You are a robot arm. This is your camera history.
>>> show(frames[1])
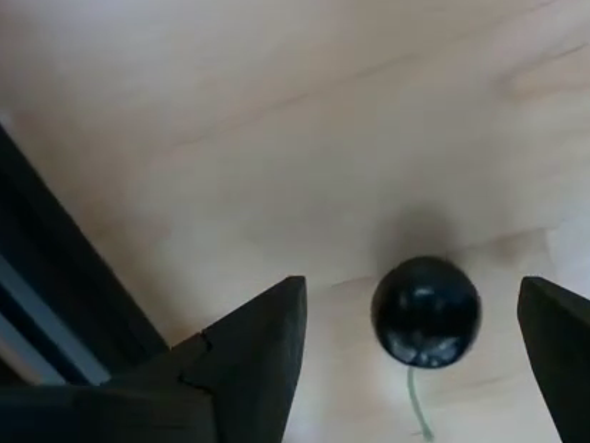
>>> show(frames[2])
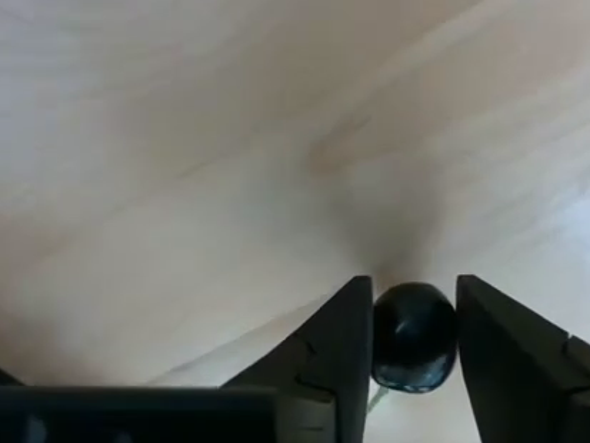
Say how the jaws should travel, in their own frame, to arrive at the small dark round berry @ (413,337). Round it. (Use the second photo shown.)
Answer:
0 cm right, 1 cm down and 1 cm back in the gripper frame.
